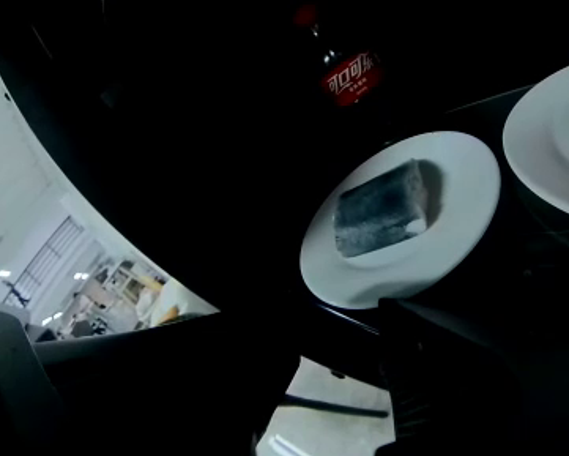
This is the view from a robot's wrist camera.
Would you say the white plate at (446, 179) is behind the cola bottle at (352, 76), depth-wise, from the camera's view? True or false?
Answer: false
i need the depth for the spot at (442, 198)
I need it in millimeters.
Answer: 117
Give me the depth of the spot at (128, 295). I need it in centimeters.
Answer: 380.0
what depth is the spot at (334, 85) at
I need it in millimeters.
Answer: 161
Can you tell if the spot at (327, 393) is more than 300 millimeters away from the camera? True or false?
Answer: true
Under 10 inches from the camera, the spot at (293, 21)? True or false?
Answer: true
